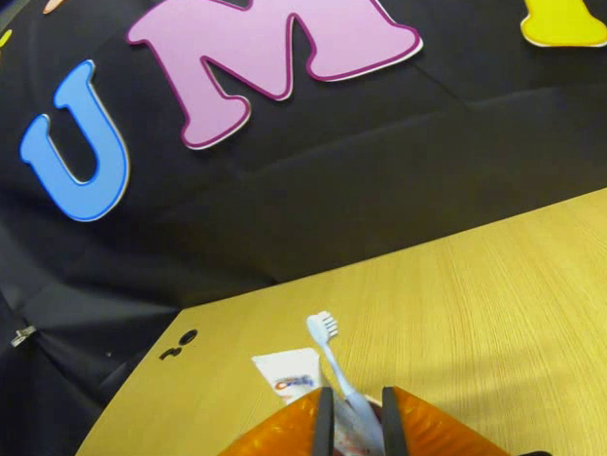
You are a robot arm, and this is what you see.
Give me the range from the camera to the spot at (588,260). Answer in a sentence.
Looking through the camera, the spot at (588,260) is about 24.2 centimetres away.
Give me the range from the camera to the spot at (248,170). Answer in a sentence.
Looking through the camera, the spot at (248,170) is about 44.8 centimetres away.
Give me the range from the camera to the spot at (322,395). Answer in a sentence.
Looking through the camera, the spot at (322,395) is about 12.5 centimetres away.
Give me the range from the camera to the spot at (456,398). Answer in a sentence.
Looking through the camera, the spot at (456,398) is about 20.7 centimetres away.
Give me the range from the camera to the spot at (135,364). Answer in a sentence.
Looking through the camera, the spot at (135,364) is about 73.7 centimetres away.
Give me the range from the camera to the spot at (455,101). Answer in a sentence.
Looking through the camera, the spot at (455,101) is about 33.2 centimetres away.
